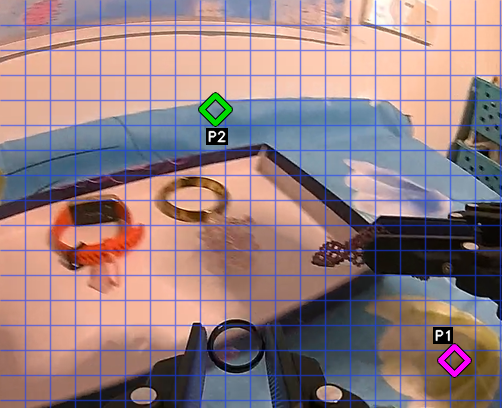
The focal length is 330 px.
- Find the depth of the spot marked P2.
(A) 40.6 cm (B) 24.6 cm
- A
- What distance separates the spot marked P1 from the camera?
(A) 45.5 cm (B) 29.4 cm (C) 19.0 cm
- C
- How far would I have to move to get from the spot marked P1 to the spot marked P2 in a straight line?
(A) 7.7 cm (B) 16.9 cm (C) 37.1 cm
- C
